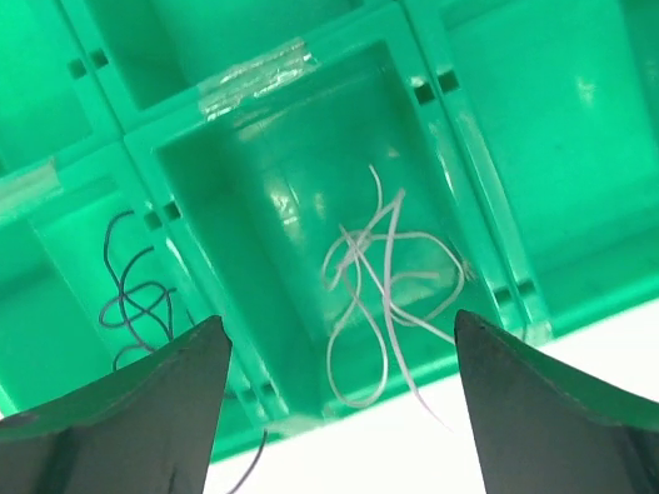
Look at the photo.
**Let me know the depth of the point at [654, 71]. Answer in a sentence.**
That's 23.5 centimetres.

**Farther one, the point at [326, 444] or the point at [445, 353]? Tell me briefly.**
Looks like the point at [326, 444].

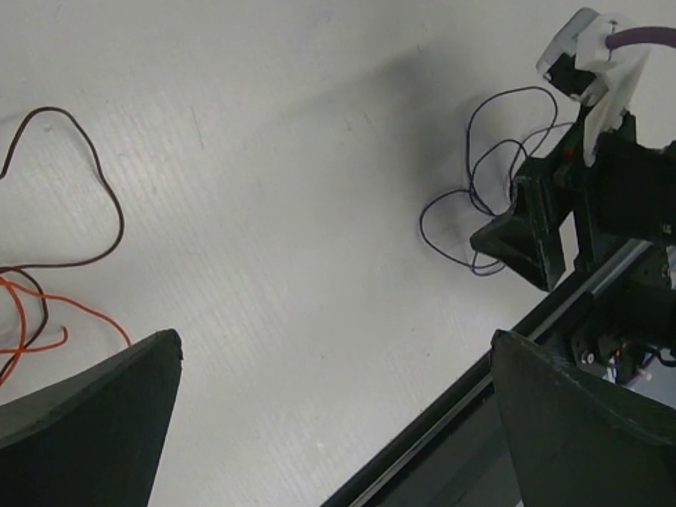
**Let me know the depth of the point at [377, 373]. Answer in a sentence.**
That's 40.7 centimetres.

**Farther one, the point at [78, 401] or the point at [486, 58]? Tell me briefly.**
Looks like the point at [486, 58].

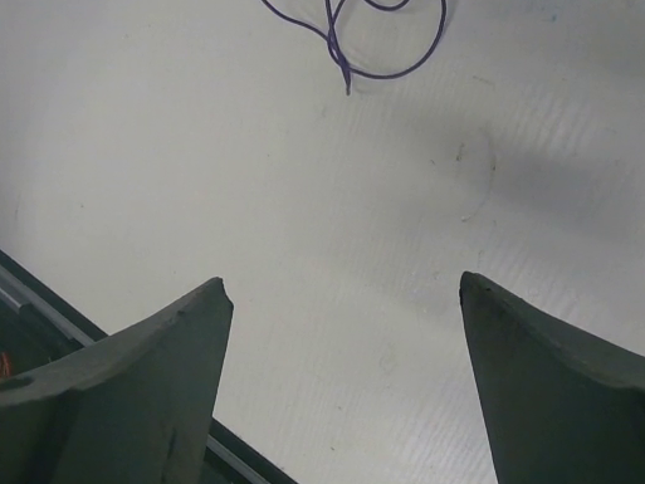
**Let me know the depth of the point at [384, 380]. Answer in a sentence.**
That's 27.2 centimetres.

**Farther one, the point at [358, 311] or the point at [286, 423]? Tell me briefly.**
Looks like the point at [286, 423].

